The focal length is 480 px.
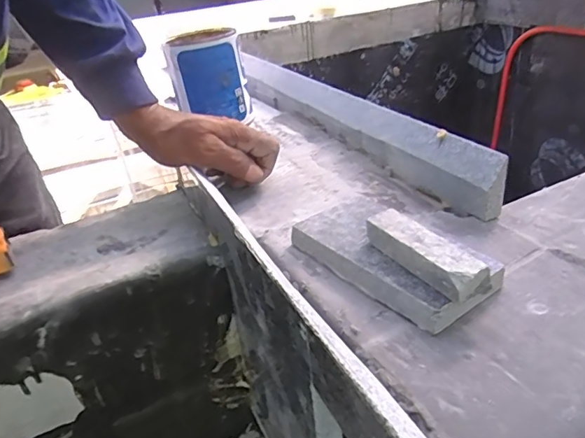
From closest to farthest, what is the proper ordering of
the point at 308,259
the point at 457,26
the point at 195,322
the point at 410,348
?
1. the point at 410,348
2. the point at 308,259
3. the point at 195,322
4. the point at 457,26

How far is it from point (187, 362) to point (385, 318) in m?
0.216

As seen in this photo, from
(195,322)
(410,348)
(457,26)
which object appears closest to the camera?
(410,348)

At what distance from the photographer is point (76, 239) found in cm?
46.2

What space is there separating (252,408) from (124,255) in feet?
0.673

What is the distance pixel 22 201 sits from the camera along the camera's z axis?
54.8 centimetres

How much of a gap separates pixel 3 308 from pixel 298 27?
52.77 inches

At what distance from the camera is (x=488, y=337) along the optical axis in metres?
0.289

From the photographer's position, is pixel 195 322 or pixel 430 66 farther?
pixel 430 66

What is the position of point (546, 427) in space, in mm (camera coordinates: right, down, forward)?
(126, 103, 233)

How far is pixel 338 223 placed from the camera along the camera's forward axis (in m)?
0.392

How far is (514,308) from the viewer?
307mm

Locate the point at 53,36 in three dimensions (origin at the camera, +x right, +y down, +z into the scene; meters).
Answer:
(-0.204, -0.157, 0.421)

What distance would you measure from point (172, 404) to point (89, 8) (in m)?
0.365

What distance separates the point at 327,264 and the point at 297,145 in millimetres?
261

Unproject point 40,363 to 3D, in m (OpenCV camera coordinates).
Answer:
(-0.196, 0.113, 0.390)

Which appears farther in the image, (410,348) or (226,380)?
(226,380)

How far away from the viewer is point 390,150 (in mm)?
496

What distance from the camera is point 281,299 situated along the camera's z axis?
277 mm

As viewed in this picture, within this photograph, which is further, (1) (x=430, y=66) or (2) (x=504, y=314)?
(1) (x=430, y=66)

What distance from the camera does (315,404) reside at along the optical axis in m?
0.283

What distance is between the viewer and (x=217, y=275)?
1.387 ft

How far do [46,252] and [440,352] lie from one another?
353mm
